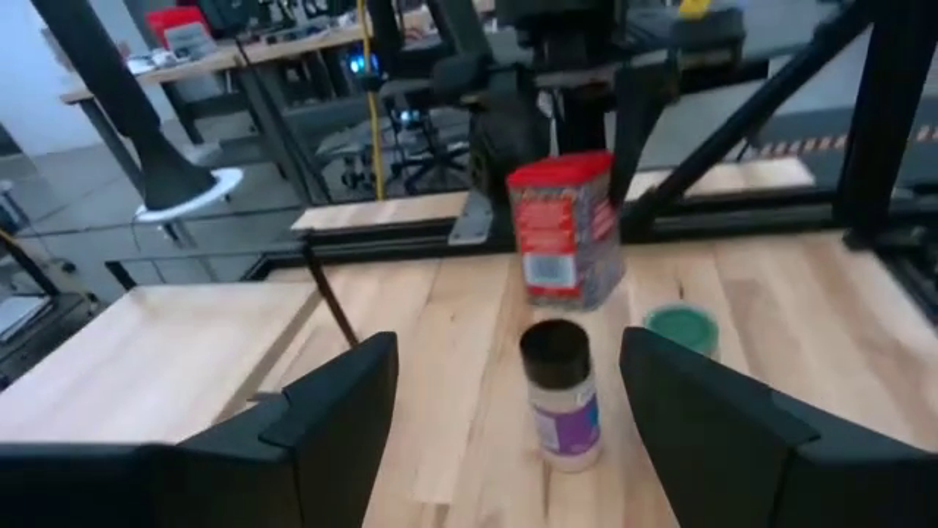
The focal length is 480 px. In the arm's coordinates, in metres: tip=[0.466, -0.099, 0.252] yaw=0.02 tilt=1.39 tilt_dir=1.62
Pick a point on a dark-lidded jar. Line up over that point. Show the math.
Dark-lidded jar: pixel (564, 398)
Going straight down, the gripper lands: below the image
Gap right in the image: about 0.016 m
Gap up in the image: about 0.134 m
Image right, in the arm's axes = (cos(yaw), sin(yaw)) = (cos(0.02), sin(0.02)) = (1.000, 0.020)
Image up, in the arm's axes = (-sin(yaw), cos(yaw)) = (-0.020, 1.000)
Move = gap right * image right + gap up * image up = 0.016 * (1.000, 0.020) + 0.134 * (-0.020, 1.000) = (0.013, 0.134) m
New position = tip + move = (0.466, -0.099) + (0.013, 0.134) = (0.479, 0.035) m
Distance to move = sqrt(0.013^2 + 0.134^2) = 0.135 m
Lined up already (within 0.02 m)? 0.135 >= 0.02, so no
